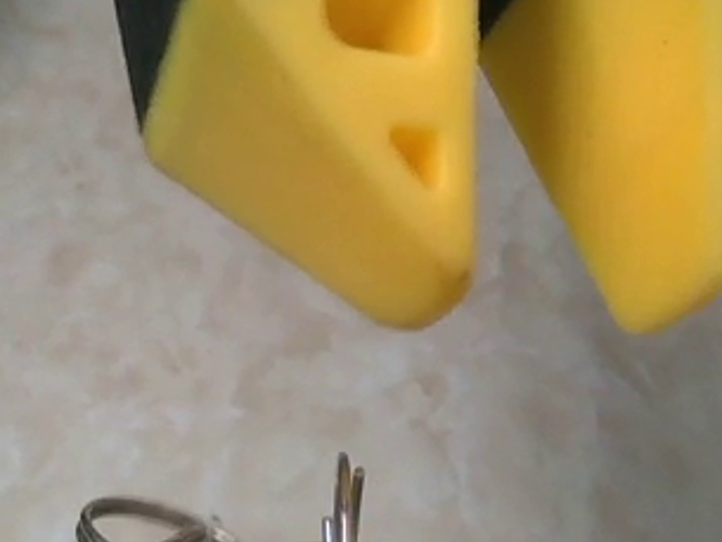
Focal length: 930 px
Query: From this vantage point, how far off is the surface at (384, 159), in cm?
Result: 8.3 cm
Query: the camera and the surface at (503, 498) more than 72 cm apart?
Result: no
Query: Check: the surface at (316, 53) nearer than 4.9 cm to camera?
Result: no
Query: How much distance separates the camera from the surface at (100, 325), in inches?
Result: 15.1 in
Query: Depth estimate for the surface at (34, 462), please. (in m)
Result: 0.341 m
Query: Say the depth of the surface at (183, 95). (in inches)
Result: 3.6 in
